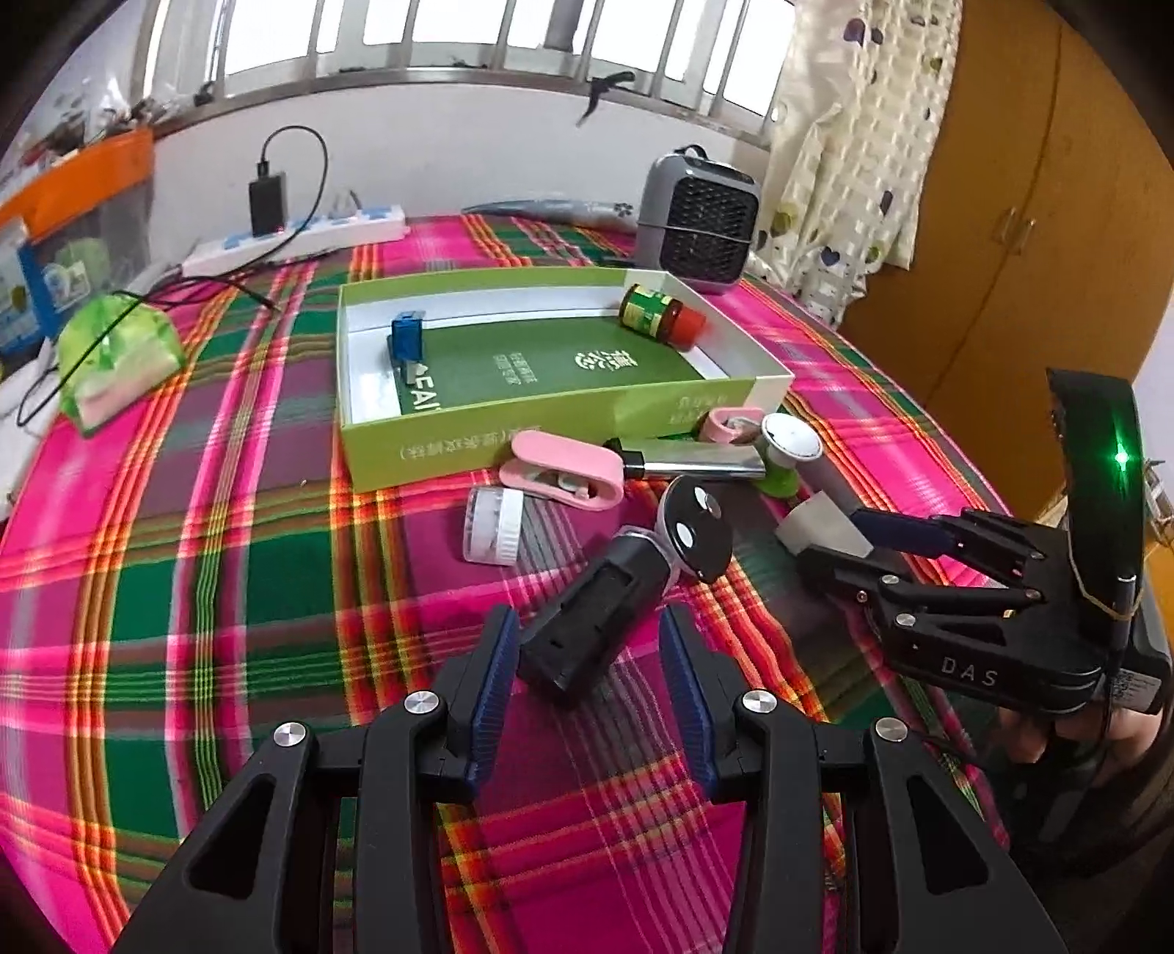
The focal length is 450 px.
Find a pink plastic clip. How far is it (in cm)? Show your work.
Pixel: (580, 475)
Opposite edges: (515, 457), (623, 486)
Apparent span = √((623 − 515)² + (486 − 457)²) = 112 px
Physical span ≈ 4.3 cm
Depth = focal length × physical span ÷ apparent span = 450 × 4.3 ÷ 112 = 17.3 cm
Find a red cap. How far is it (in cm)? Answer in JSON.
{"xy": [690, 323], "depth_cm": 28.1}
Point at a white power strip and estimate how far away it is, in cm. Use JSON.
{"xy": [368, 227], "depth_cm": 35.9}
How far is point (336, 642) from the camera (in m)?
0.129
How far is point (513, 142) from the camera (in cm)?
52.5
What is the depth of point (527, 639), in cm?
12.7
